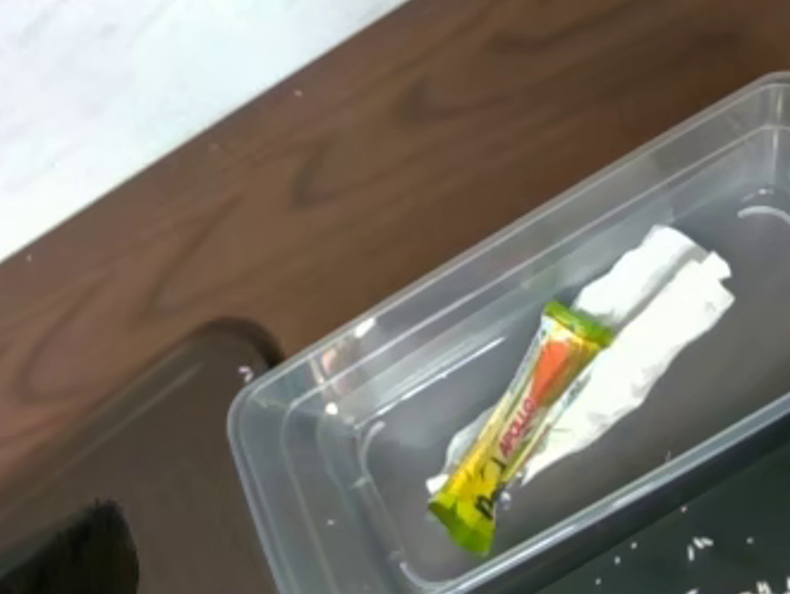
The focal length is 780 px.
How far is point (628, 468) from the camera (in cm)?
41.2
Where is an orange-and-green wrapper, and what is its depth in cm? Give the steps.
Pixel: (570, 341)
Endpoints: (452, 538), (581, 314)
Apparent span = sqrt((581 - 452)^2 + (538 - 314)^2) = 258 px
True span ≈ 13.5 cm
Distance = focal length * true span / apparent span = 780 * 13.5 / 258 = 40.8 cm
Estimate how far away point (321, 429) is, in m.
0.433
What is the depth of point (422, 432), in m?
0.450
